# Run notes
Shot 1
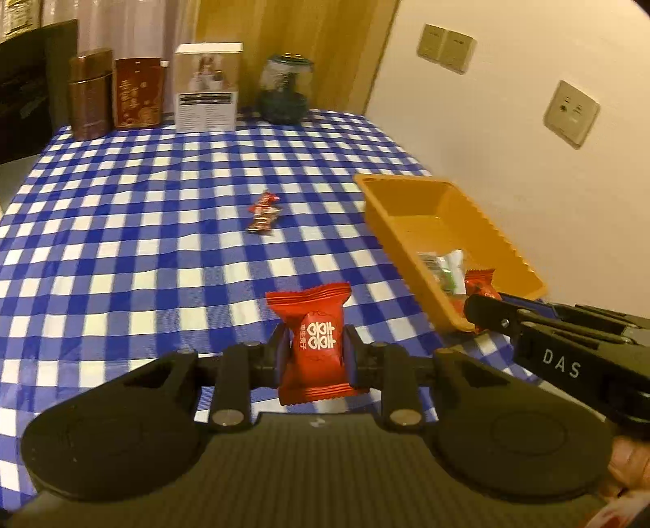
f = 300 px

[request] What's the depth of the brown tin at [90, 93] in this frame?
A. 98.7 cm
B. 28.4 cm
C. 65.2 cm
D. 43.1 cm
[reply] D
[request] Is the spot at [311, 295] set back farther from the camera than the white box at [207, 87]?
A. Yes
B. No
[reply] B
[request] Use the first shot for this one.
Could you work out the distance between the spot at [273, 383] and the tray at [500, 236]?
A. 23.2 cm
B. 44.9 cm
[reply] B
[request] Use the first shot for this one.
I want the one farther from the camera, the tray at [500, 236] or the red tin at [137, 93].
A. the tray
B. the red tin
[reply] B
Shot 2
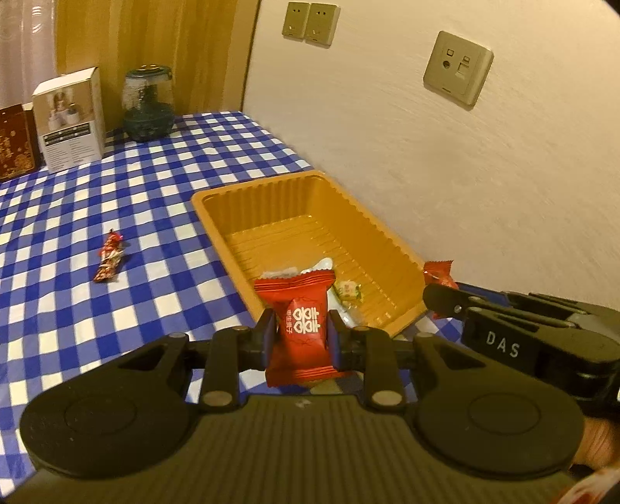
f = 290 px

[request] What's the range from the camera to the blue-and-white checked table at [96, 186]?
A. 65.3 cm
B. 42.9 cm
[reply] B
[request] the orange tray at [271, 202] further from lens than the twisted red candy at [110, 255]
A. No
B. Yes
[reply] B
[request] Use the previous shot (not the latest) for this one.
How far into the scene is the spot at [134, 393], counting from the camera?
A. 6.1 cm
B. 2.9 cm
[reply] A
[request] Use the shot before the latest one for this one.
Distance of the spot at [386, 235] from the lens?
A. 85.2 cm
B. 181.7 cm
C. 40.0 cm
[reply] C
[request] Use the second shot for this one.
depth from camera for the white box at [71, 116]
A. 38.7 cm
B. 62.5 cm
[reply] A
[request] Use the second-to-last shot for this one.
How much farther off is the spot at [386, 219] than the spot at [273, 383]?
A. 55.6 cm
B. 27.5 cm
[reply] B
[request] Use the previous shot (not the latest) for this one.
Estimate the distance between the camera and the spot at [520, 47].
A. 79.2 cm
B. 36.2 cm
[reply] B
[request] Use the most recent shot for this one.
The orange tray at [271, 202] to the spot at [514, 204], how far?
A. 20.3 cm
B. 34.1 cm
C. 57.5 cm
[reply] B
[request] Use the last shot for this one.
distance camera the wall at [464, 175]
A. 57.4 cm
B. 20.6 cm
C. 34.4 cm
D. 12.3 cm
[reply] C
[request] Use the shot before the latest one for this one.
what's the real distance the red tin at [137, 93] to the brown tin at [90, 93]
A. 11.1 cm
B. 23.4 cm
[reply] A
